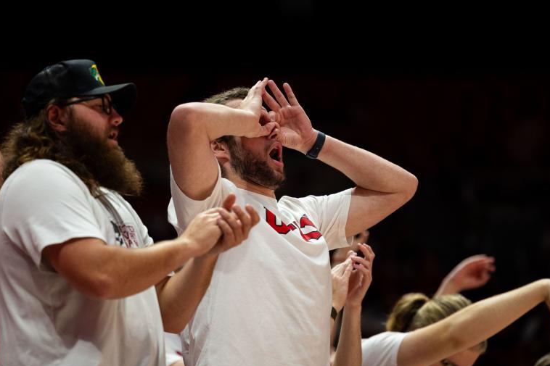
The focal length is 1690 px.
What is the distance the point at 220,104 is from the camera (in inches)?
230

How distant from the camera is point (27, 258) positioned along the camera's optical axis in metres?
4.23

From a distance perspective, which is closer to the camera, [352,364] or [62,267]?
[62,267]

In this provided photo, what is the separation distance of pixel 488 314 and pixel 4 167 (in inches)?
104

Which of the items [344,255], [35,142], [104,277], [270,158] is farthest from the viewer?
[344,255]

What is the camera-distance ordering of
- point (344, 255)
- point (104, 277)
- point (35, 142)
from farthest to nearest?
point (344, 255) → point (35, 142) → point (104, 277)

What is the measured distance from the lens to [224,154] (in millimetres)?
5686

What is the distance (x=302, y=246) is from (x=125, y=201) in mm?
633

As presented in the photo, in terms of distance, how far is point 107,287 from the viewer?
3.92 meters

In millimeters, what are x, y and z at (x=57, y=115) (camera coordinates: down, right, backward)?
(-189, -607, -4708)

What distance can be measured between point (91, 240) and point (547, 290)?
312cm

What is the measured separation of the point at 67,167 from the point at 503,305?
279 centimetres

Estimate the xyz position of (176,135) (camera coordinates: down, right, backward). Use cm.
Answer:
(-14, -29, -490)

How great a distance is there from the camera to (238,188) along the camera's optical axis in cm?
551

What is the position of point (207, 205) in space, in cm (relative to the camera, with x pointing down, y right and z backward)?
(7, -20, -503)

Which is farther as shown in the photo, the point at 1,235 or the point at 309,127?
the point at 309,127

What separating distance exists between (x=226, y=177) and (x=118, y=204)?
98cm

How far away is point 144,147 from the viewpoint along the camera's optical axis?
15448mm

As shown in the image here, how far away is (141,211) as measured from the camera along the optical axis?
51.7 feet

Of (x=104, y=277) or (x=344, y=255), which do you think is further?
(x=344, y=255)

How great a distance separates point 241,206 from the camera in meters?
5.31

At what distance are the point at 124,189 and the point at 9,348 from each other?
2.37 ft

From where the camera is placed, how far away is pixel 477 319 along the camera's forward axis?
6775 millimetres
